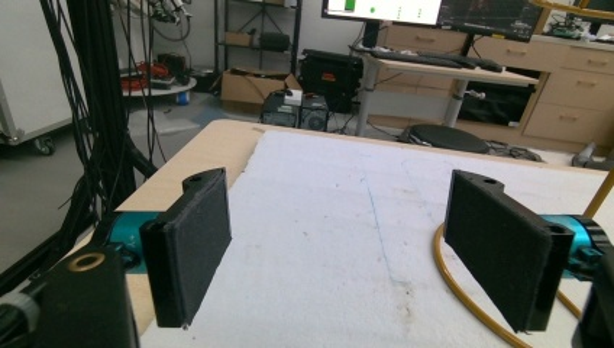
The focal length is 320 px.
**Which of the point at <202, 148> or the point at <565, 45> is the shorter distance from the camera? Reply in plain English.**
Of the point at <565, 45> and the point at <202, 148>, the one nearer the lens is the point at <202, 148>.

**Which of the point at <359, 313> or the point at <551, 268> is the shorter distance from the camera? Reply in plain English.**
Of the point at <551, 268> and the point at <359, 313>, the one nearer the lens is the point at <551, 268>.

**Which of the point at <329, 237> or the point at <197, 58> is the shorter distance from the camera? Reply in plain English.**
Of the point at <197, 58> and the point at <329, 237>, the one nearer the lens is the point at <329, 237>.

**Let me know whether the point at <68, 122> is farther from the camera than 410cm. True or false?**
False.

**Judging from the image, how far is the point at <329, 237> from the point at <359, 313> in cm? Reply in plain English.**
From the point at <329, 237> to the point at <359, 313> it is 7.4cm.

